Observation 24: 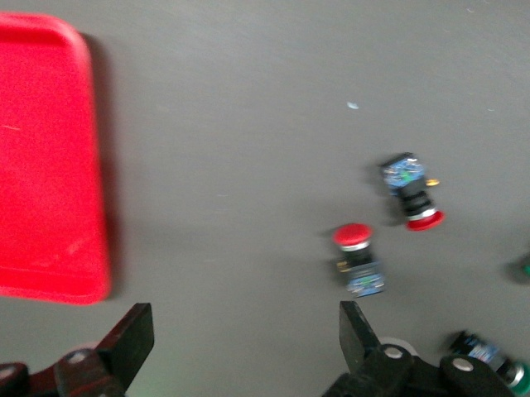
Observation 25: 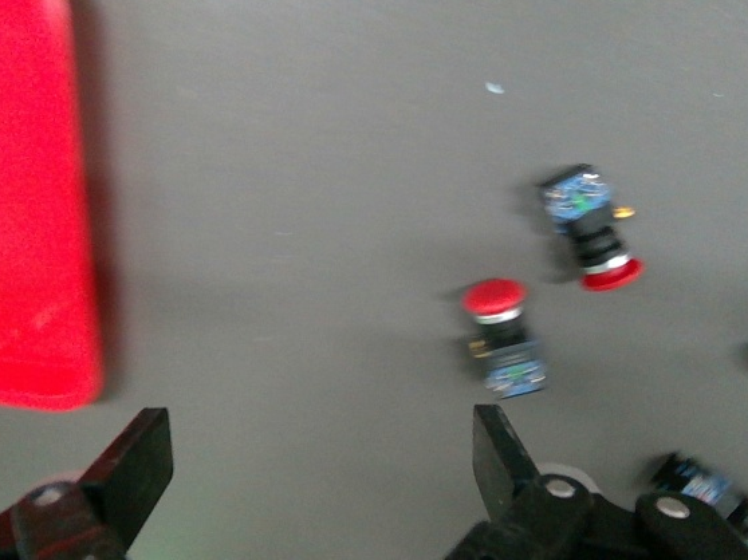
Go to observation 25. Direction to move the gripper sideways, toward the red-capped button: right.
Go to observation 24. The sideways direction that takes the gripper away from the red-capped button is left.
